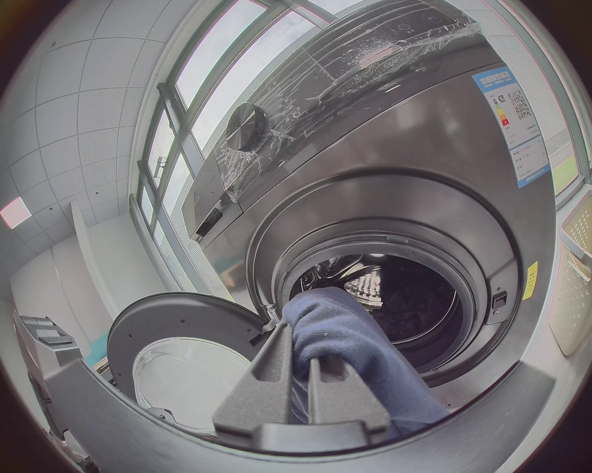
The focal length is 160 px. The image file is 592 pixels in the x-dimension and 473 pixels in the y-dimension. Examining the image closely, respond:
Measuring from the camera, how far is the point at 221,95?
98.1cm

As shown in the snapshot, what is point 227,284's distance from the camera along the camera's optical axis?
1.169 feet

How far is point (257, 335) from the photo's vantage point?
284 millimetres

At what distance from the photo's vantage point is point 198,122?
1.187 m

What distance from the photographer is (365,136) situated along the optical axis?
123 millimetres

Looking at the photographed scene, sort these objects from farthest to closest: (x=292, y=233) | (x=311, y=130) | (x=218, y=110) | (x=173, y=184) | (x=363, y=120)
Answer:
(x=173, y=184) > (x=218, y=110) > (x=292, y=233) > (x=311, y=130) > (x=363, y=120)

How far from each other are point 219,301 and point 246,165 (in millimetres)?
252

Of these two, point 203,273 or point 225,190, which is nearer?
point 225,190

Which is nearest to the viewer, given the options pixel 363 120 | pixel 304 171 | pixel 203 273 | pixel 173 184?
pixel 363 120

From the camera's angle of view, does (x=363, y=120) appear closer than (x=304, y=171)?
Yes

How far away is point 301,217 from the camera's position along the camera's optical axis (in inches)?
7.74

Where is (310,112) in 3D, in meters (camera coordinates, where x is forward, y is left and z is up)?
(0.128, -0.013, 0.116)

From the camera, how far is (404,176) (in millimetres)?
123

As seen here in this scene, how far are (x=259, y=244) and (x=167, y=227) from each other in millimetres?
2749

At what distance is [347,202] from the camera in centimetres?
16.3

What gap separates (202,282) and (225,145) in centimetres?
268.1

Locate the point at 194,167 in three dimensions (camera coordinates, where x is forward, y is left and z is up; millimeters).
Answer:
(1238, 922, 630)

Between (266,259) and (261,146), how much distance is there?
16.7cm

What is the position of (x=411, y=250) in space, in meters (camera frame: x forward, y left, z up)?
(0.144, -0.120, -0.015)

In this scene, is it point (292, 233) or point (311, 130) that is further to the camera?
point (292, 233)

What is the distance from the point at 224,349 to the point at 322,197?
0.324m

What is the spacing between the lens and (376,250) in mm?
164

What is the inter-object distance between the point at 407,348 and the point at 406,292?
13.3 centimetres
